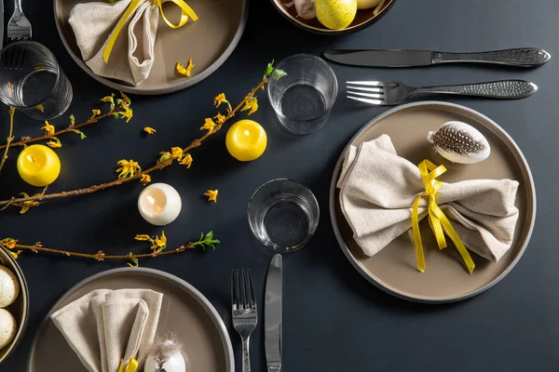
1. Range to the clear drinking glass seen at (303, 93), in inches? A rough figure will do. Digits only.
37
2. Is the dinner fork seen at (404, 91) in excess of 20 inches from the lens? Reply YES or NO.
YES
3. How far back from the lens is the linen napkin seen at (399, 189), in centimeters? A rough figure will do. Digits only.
89
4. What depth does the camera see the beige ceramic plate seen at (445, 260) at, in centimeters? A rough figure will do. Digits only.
90
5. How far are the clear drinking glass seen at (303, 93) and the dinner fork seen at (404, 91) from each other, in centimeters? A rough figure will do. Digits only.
11
